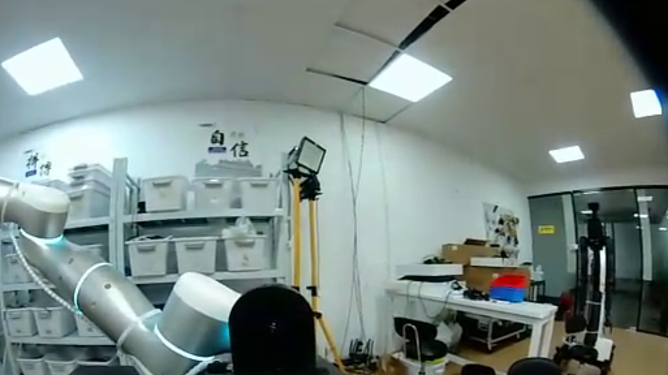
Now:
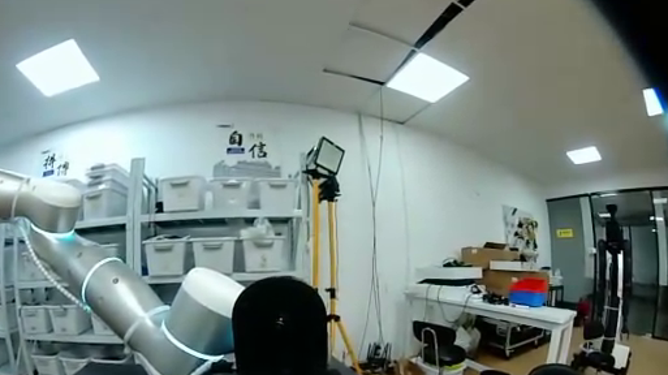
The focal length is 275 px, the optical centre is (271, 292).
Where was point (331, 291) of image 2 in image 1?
[312, 288]
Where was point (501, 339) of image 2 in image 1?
[483, 333]
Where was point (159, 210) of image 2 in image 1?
[141, 210]
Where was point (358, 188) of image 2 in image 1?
[339, 186]
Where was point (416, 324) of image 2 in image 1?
[397, 320]
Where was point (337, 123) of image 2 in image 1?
[319, 122]
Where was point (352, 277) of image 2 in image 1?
[333, 275]
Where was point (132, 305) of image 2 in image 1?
[124, 310]
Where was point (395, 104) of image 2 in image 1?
[377, 104]
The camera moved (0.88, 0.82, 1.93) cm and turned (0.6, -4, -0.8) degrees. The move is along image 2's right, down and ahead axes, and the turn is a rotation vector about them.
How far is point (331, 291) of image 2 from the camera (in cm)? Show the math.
Match in image 1: (312, 288)
Lens distortion: small
With the camera's turn undone = (312, 288) rotated by (-0.6, 4, 0.8) degrees = (332, 292)
Parallax in x = 332 − 331 = 1 px, too small to triangulate
Estimated depth ≈ 202.5 cm
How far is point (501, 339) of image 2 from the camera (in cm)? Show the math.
Match in image 1: (483, 333)
Lens distortion: too large to triangulate
Estimated depth ≈ 207.2 cm
